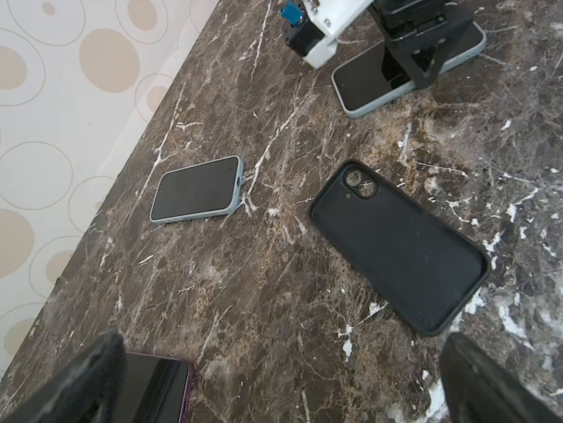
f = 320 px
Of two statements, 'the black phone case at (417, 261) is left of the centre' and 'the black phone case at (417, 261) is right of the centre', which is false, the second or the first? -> the first
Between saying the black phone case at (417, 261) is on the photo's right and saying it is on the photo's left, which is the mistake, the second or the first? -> the second
